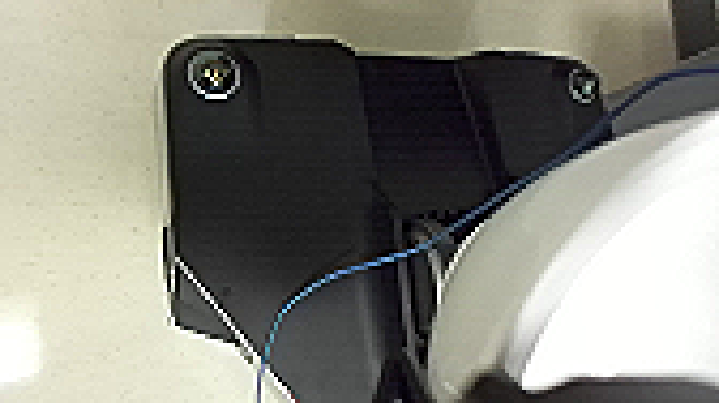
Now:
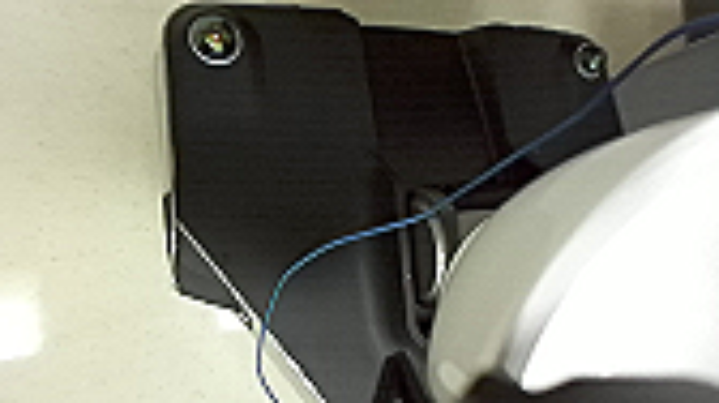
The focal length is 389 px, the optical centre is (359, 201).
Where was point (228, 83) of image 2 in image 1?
[227, 117]
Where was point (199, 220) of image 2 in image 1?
[198, 258]
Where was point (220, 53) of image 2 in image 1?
[219, 87]
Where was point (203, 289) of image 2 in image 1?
[203, 324]
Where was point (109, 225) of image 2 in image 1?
[108, 250]
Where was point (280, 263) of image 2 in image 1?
[278, 298]
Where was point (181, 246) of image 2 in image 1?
[181, 284]
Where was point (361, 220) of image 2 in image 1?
[359, 251]
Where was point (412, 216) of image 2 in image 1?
[412, 246]
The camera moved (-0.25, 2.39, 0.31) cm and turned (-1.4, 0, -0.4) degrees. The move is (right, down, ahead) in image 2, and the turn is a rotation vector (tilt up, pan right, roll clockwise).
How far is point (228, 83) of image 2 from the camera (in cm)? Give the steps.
Same point in image 1: (227, 117)
Lens distortion: small
With the camera's turn undone = (227, 117) rotated by (1.4, 0, 0.4) degrees = (227, 106)
Disparity in y = 106 - 83 = 23 px
Pixels from centre = 106 - 201 = -95 px
Depth = (focal length × move down - pixels from centre × move ahead) / disparity = (389 × 2.39 - (-95) × 0.31) / 23 = (929.71 - (-29.45)) / 23 = 959.16 / 23 = 41.7 cm
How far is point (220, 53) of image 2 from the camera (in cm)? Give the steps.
Same point in image 1: (219, 87)
Lens distortion: small
With the camera's turn undone = (219, 87) rotated by (1.4, 0, 0.4) degrees = (219, 76)
Disparity in y = 76 - 53 = 23 px
Pixels from centre = 76 - 201 = -125 px
Depth = (focal length × move down - pixels from centre × move ahead) / disparity = (389 × 2.39 - (-125) × 0.31) / 23 = (929.71 - (-38.75)) / 23 = 968.46 / 23 = 42.1 cm
